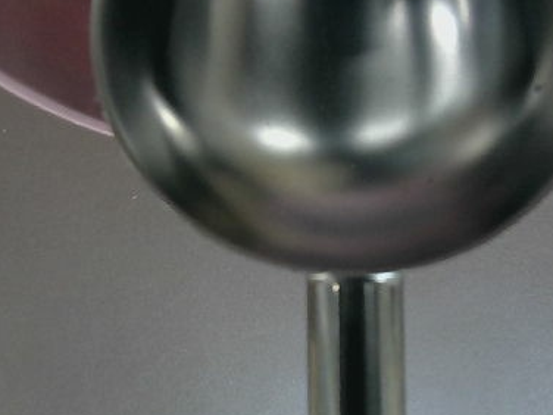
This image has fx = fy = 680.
Q1. What's the camera depth reading for the spot at (524, 0)?
A1. 9.3 centimetres.

Q2. Need depth of the spot at (331, 392) from the camera.
A2. 9.9 centimetres.

Q3. the spot at (228, 122) further than 17 centimetres from cam
Yes or no?
A3. No.

Q4. I want to know how far the spot at (322, 405) is from the spot at (331, 392).
A4. 0.3 centimetres.

